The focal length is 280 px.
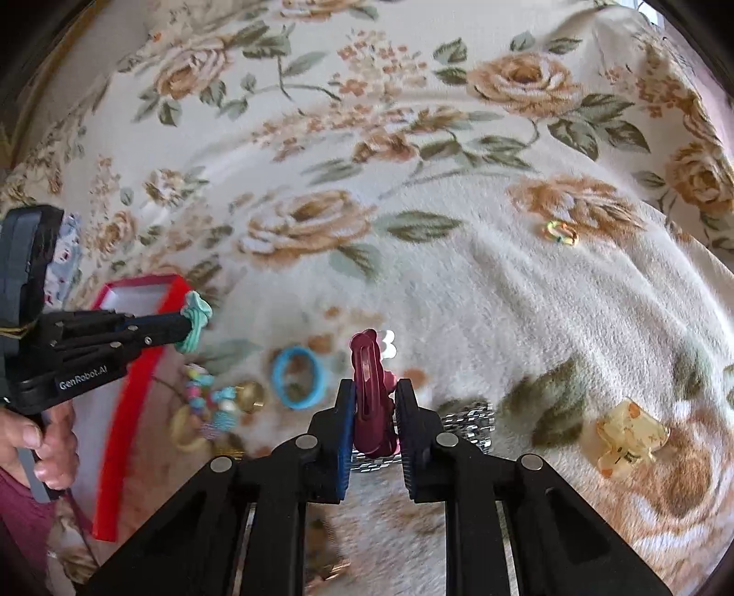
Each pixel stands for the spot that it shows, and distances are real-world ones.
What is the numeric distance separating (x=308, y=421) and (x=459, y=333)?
0.332ft

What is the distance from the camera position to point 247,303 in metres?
0.220

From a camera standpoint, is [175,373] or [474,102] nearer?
[175,373]

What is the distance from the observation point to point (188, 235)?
33.8cm

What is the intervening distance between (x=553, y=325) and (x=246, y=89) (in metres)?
0.535

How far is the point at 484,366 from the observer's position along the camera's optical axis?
14.4 cm

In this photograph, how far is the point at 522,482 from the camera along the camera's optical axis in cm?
5.4

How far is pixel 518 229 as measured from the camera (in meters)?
0.196

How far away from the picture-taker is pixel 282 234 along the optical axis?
10.14 inches

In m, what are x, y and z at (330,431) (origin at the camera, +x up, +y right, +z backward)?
(-0.036, -0.013, -0.080)

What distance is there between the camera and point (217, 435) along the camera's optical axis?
157 millimetres

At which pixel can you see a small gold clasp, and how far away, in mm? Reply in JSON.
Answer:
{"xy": [562, 232], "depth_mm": 185}

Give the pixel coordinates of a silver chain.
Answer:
[468, 424]

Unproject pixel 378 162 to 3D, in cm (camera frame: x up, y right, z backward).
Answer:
(18.2, 0.7, -30.4)

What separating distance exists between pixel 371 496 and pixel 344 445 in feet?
0.224

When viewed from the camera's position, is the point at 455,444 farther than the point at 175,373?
No

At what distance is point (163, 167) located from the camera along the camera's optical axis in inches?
14.98

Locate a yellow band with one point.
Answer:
[181, 428]

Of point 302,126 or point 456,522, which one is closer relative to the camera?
point 456,522

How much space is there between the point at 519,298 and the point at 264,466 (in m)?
0.163

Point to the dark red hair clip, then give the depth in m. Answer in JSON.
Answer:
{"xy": [369, 390], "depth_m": 0.114}
